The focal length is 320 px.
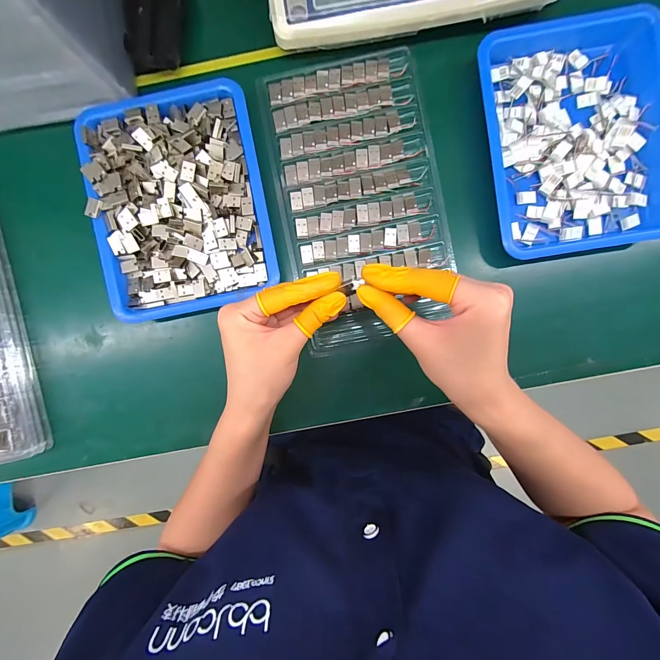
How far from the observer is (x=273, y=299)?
0.226 m

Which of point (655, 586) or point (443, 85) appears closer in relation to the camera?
point (655, 586)

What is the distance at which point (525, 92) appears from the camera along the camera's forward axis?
0.312 m

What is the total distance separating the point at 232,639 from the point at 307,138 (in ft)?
1.292

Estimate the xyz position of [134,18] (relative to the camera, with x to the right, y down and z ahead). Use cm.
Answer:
(-19.7, -31.4, 31.8)

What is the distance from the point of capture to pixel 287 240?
334 millimetres

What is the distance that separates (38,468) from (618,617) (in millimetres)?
495

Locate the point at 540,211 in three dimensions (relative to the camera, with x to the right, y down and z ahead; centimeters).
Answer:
(21.3, -12.0, 31.8)

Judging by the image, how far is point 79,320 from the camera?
0.345m

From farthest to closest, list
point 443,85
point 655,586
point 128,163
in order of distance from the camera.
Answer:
1. point 443,85
2. point 128,163
3. point 655,586

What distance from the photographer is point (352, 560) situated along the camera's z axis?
0.187 meters

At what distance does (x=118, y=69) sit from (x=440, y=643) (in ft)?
1.614

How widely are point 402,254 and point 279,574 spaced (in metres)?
0.284

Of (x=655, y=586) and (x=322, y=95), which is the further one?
(x=322, y=95)

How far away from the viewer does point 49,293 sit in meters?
0.346

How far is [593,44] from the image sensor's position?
30.9cm

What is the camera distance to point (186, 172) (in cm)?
30.5

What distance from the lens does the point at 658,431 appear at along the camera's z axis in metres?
1.040

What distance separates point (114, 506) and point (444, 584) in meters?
1.447

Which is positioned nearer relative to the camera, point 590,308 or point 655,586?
point 655,586

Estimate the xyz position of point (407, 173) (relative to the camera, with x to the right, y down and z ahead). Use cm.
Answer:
(7.8, -15.9, 31.9)

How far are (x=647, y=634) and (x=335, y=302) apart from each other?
0.778 feet

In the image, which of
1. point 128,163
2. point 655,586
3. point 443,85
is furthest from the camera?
point 443,85
